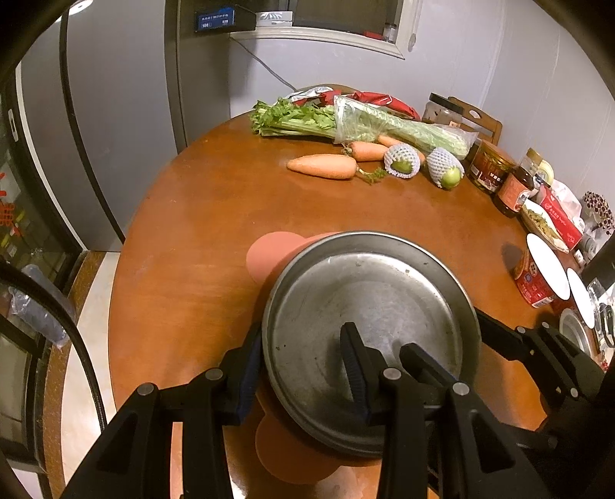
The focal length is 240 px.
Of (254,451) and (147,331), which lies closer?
(254,451)

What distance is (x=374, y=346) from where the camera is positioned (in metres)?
0.129

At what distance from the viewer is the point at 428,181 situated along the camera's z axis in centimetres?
33.9

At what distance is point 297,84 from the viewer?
38.80 inches

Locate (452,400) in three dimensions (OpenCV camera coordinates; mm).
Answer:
(50, 44, 58)

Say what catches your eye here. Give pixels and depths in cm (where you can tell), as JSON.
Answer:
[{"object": "pink mat", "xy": [270, 255]}, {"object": "steel plate", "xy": [377, 308], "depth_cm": 14.2}, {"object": "tabletop", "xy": [192, 246], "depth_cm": 20.4}]

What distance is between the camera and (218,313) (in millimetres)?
169

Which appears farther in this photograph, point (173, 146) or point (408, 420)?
point (173, 146)

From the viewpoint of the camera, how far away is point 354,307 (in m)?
0.140

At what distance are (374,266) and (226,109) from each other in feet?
4.287

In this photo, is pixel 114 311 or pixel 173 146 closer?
pixel 114 311

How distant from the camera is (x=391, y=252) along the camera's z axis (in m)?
0.154

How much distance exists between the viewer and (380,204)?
0.273 meters

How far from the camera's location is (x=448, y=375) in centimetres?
8.7

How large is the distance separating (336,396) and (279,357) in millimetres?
37

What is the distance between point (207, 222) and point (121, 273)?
0.104 meters

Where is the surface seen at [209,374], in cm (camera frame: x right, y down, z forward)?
(-3.5, 3.9, 7.5)

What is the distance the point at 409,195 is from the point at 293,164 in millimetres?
167
